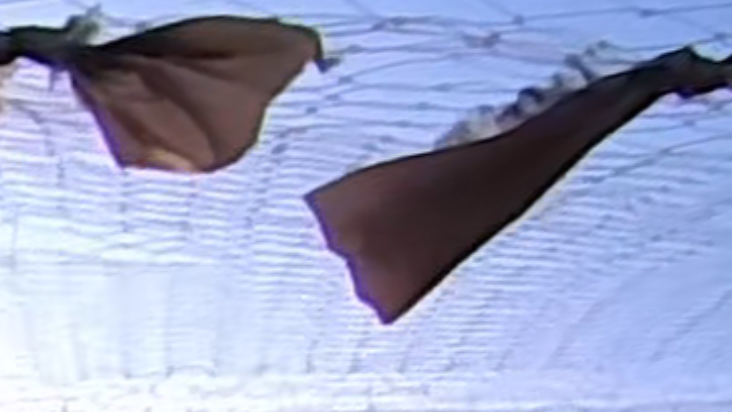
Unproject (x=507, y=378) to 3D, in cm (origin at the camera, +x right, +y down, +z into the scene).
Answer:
(6.4, 7.8, 74.1)

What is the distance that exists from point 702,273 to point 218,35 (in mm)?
334

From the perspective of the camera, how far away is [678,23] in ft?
0.96

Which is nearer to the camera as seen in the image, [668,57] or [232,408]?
[668,57]

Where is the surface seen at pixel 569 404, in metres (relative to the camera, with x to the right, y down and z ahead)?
(0.097, 0.094, 0.783)

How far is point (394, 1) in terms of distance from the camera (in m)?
0.28

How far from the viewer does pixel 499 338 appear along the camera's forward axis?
684mm

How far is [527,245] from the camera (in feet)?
1.74

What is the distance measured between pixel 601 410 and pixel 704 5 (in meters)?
0.52

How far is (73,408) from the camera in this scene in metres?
0.84

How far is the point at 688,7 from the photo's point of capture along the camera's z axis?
0.29 metres

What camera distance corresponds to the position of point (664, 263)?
0.54 meters

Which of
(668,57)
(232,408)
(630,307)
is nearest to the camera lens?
(668,57)

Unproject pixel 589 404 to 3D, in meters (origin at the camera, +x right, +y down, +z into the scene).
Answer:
(0.106, 0.094, 0.779)

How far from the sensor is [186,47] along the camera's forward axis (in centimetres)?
25.3

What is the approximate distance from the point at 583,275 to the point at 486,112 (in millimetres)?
257

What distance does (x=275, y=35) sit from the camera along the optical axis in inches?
9.60

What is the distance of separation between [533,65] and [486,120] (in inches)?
0.67

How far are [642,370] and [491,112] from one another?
1.402 ft

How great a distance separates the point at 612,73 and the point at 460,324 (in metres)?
0.36

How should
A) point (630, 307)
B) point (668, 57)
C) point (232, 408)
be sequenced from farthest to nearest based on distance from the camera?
1. point (232, 408)
2. point (630, 307)
3. point (668, 57)
